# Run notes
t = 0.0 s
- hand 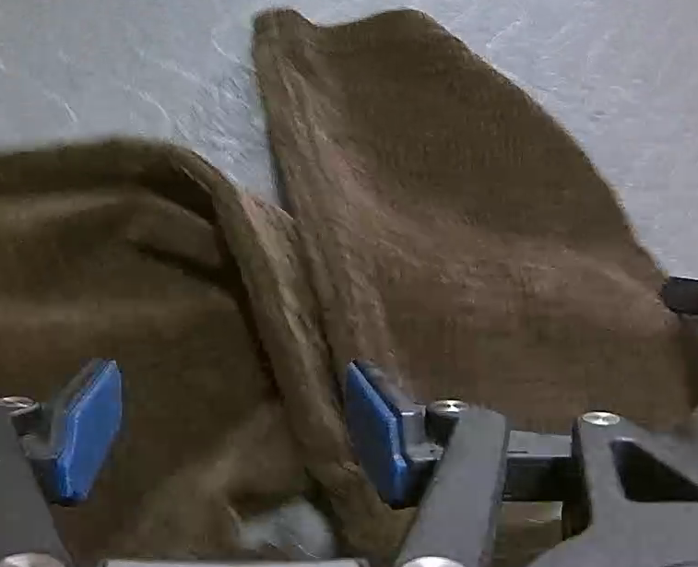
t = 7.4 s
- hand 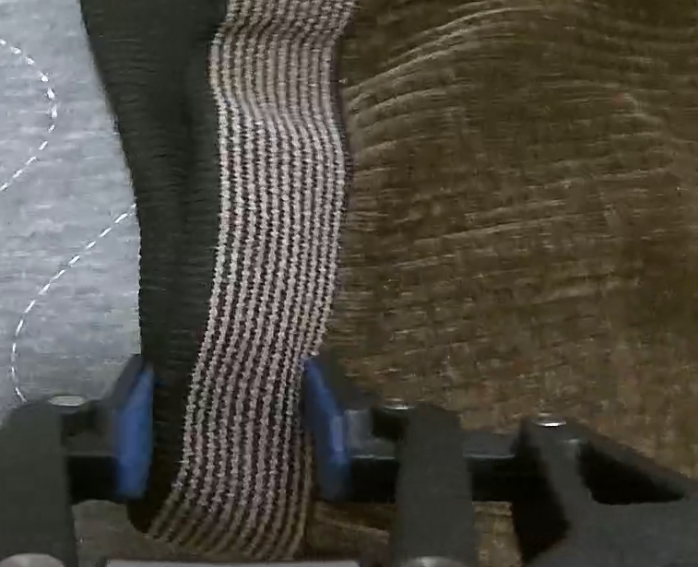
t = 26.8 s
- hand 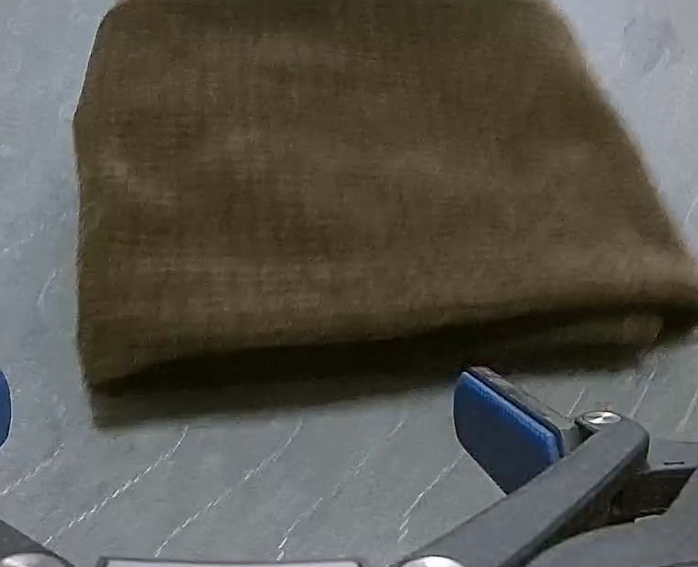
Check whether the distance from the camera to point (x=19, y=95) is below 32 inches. yes
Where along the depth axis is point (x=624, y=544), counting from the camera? 2.7 inches
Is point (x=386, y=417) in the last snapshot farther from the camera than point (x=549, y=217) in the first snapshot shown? no
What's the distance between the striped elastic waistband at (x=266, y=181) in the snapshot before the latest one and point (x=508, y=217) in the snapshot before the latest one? 2.9 inches
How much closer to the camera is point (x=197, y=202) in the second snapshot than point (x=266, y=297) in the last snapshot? 6.3 inches
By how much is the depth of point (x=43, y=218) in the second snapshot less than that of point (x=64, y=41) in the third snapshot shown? 11.5 inches
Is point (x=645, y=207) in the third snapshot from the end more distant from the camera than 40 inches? no
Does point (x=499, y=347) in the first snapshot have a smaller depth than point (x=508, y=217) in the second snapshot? no
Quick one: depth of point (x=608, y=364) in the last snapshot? 14.8 inches
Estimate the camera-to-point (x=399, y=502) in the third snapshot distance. 12.0 inches
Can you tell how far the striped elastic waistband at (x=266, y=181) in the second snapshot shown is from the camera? 6.3 inches
